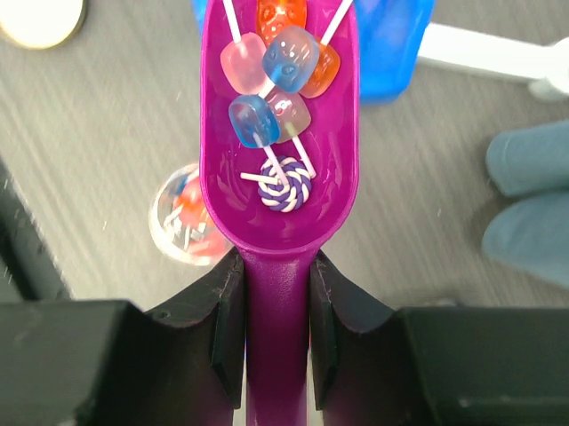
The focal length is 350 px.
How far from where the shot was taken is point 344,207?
0.398 feet

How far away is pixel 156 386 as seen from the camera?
4.6cm

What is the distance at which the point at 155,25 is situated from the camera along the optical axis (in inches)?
12.99

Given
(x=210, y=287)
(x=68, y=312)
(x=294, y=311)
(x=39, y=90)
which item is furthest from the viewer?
(x=39, y=90)

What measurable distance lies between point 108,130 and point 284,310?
29.3cm

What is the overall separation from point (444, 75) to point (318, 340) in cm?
35.5

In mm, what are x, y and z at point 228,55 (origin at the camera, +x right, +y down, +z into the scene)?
(-21, -57, 125)

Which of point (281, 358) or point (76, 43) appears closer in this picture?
point (281, 358)

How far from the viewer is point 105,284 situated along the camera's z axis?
0.337 m

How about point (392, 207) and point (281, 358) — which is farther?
point (392, 207)

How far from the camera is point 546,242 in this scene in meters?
0.254

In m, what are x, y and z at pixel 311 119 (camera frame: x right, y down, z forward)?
(0.010, -0.037, 0.138)

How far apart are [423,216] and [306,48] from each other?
0.284 m

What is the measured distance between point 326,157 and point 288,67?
3.6 cm

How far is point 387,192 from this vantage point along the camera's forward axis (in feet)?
1.175

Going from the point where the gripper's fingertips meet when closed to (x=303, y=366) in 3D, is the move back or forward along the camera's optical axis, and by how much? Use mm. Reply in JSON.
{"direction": "back", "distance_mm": 23}

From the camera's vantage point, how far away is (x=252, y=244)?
0.118m

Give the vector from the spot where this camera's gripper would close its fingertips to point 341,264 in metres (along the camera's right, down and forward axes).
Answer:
(0.060, 0.035, 0.208)

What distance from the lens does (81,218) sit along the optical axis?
33.2 centimetres

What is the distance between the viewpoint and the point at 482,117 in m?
0.364

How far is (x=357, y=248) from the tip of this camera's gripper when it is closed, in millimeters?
223

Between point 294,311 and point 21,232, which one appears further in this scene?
point 21,232

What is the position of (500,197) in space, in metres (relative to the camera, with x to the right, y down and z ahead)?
(0.229, -0.016, 0.370)

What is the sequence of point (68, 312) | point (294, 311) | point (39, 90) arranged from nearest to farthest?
point (68, 312), point (294, 311), point (39, 90)

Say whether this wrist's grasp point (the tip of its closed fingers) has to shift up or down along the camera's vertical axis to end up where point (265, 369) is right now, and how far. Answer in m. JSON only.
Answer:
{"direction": "down", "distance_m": 0.038}

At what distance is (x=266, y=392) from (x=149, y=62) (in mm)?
319

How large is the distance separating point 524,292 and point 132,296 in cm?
41.3
